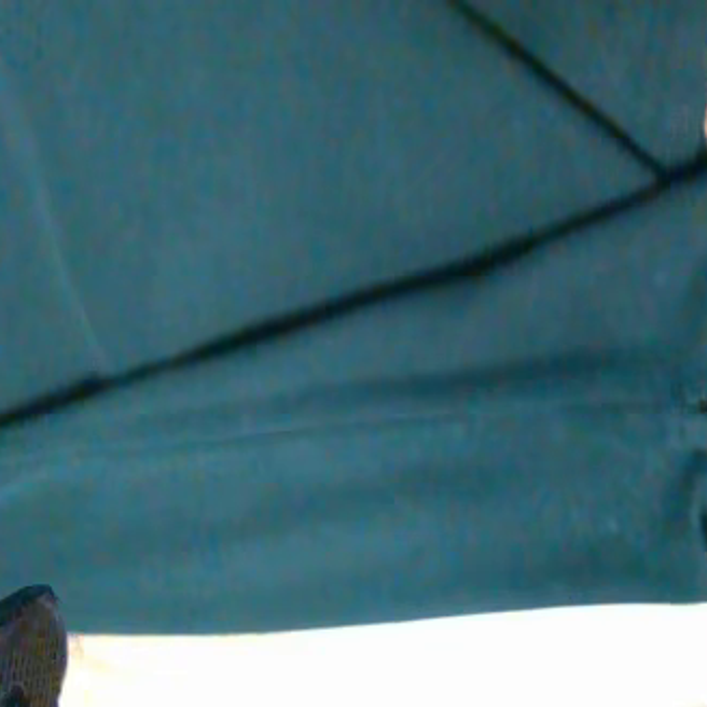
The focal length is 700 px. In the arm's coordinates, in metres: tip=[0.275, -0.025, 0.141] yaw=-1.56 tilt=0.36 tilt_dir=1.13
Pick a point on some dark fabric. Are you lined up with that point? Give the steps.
Dark fabric: pixel (261, 315)
Spot straight below the gripper: (538, 371)
Gap right in the picture ≈ -0.104 m
Gap up in the picture ≈ 0.011 m
Picture right, in the arm's axes = (cos(yaw), sin(yaw)) = (cos(-1.56), sin(-1.56)) = (0.011, -1.000)
Picture up, in the arm's axes = (-sin(yaw), cos(yaw)) = (1.000, 0.011)
Move = gap right · picture right + gap up · picture up = -0.104 · (0.011, -1.000) + 0.011 · (1.000, 0.011) = (0.010, 0.104) m
New position = tip + move = (0.275, -0.025) + (0.010, 0.104) = (0.285, 0.079) m
Length of the move = √(0.010² + 0.104²) = 0.104 m
Lined up (within 0.02 m)? 0.104 ≥ 0.02, so no
